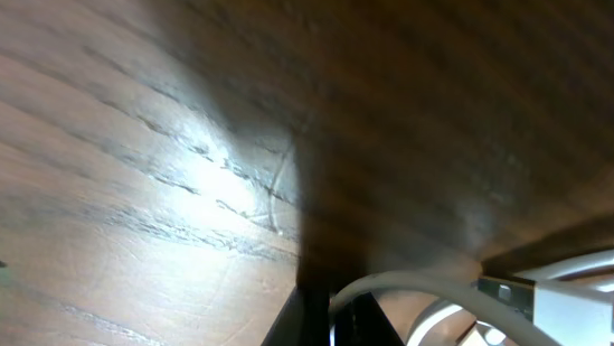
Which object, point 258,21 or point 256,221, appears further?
point 256,221

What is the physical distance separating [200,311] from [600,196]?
0.101 metres

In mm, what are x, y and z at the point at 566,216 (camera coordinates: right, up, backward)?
(51, -9, -68)

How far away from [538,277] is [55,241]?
11.3 cm

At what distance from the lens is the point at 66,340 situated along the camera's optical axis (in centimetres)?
12.5

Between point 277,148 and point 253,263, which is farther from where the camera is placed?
point 253,263

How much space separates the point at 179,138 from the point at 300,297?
0.044m

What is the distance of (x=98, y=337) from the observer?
0.397 ft

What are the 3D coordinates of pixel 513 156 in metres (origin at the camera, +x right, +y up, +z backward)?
(0.035, 0.003, -0.060)

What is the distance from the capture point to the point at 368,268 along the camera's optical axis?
0.275ft

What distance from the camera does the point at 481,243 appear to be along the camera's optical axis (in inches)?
2.97

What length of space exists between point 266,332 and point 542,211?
0.083 meters

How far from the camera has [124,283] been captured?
98mm

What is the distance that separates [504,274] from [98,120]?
0.090m

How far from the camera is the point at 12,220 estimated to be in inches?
3.28

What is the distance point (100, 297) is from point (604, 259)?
0.127 m

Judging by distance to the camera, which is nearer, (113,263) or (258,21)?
(258,21)

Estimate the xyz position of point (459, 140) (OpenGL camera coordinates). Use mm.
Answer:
(25, 5, -59)

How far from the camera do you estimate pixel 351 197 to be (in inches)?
2.74

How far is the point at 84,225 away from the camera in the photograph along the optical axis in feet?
0.271

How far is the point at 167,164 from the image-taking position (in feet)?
0.224
